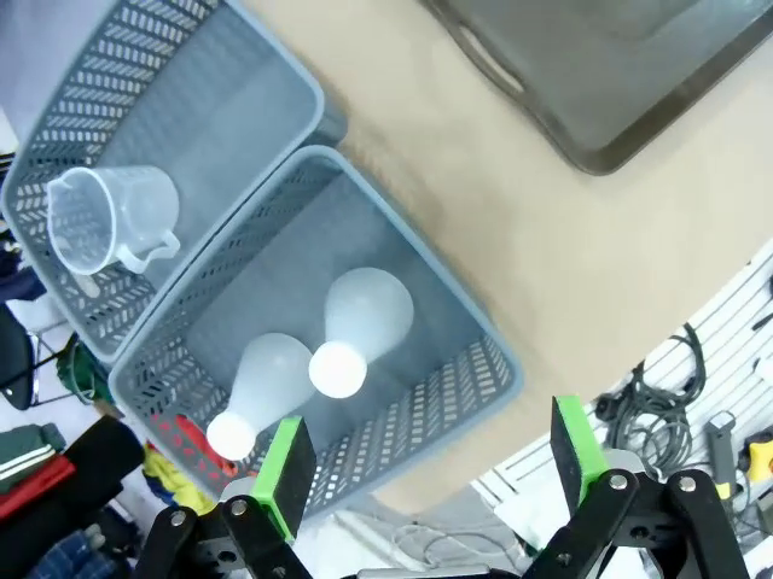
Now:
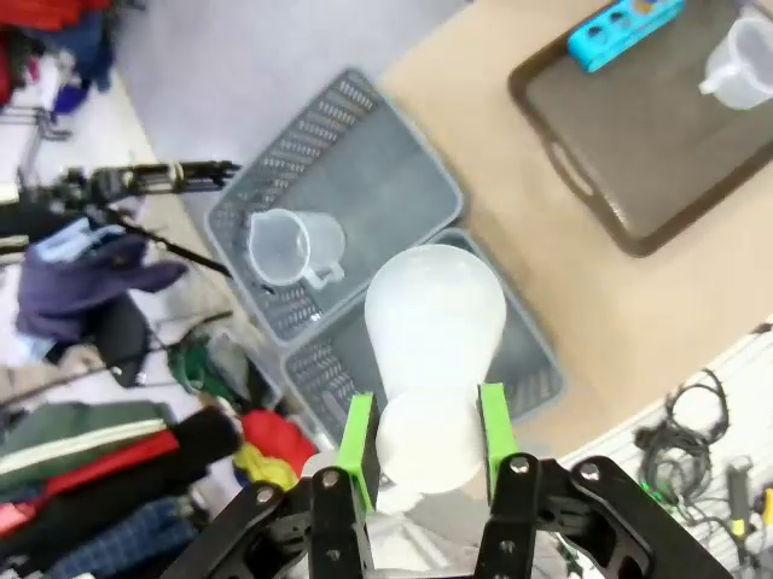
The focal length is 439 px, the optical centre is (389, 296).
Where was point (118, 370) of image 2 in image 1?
[10, 392]
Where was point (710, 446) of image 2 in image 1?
[686, 407]
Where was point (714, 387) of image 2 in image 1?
[686, 337]
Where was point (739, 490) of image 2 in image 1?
[723, 451]
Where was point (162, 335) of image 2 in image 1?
[50, 343]
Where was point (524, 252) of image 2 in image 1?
[432, 182]
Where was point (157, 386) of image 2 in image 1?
[51, 402]
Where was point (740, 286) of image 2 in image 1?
[728, 209]
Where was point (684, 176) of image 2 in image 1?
[647, 66]
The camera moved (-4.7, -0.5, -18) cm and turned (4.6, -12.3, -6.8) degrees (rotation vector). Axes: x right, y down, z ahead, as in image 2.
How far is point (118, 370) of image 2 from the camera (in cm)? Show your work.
In image 1: (10, 392)
Lens distortion: too large to triangulate
Depth by eye ≈ 172.8 cm
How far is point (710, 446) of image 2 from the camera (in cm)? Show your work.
In image 1: (686, 407)
Lens distortion: too large to triangulate
Depth by eye ≈ 60.6 cm
